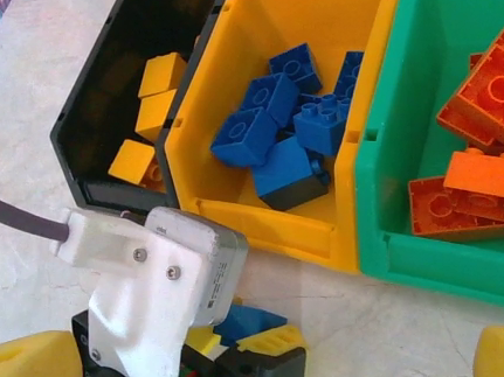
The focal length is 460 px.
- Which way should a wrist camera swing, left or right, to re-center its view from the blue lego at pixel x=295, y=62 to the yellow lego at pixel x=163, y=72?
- Left.
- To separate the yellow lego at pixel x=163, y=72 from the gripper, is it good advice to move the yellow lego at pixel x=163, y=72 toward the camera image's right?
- No.
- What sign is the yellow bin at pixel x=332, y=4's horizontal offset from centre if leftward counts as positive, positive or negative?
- Negative.
